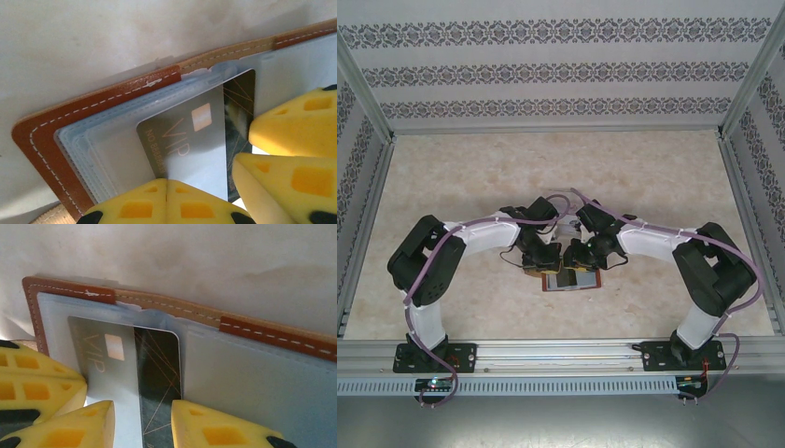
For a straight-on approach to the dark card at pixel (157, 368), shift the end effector 0.2 inches right and 0.7 inches up.
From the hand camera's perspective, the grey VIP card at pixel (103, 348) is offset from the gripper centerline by 0.6 inches up.
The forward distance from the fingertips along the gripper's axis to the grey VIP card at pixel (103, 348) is 0.8 inches.
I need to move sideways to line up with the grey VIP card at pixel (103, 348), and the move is 0.7 inches left.
